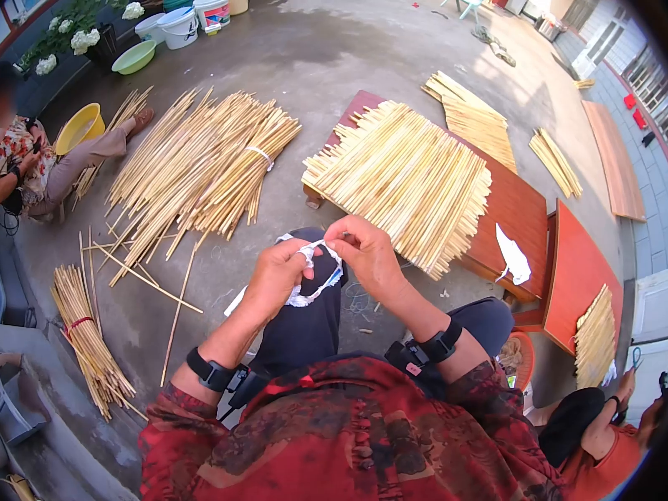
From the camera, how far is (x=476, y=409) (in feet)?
0.783

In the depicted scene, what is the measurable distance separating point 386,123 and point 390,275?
0.636m

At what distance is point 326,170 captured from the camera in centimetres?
67.4

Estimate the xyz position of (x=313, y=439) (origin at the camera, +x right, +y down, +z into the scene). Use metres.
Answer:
(-0.015, 0.180, 0.195)

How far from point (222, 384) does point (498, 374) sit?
355 mm

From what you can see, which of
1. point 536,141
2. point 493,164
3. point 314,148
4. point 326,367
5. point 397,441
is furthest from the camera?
point 536,141

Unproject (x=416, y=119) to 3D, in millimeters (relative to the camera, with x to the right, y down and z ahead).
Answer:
(290, -442, 765)

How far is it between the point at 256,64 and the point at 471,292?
4.895ft

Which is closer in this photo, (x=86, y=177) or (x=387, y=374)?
(x=387, y=374)

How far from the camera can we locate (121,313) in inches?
27.36

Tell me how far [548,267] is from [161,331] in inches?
55.08

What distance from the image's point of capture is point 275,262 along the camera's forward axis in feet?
1.006

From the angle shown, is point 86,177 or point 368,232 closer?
point 368,232

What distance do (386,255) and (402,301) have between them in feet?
0.197

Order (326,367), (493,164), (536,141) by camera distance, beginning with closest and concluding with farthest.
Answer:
1. (326,367)
2. (493,164)
3. (536,141)

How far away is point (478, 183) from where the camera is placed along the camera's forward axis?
0.733 metres

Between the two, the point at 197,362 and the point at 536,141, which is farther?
the point at 536,141

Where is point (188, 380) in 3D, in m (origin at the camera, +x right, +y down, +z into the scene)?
(-0.172, 0.158, 0.245)

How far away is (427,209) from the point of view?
26.71 inches

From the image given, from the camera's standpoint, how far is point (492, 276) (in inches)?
27.90

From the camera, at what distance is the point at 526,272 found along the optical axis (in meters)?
0.660

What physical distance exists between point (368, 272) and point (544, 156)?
156.2 centimetres

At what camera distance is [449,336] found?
289 mm
